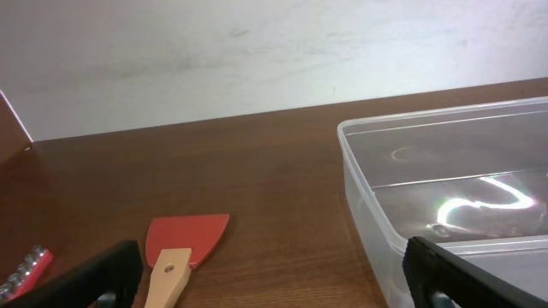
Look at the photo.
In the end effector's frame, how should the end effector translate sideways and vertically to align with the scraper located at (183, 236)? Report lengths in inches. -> Left by 4.0 in, down by 5.8 in.
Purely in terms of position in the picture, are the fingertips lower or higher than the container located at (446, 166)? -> Lower.
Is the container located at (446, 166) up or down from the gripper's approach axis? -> Down.
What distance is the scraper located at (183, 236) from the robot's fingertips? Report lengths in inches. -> 9.7 in.
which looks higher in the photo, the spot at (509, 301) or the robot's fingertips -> The robot's fingertips.
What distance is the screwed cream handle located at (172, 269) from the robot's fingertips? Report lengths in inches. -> 8.8 in.
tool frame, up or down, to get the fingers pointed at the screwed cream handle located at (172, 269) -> Down.
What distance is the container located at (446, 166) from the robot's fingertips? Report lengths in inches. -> 13.3 in.
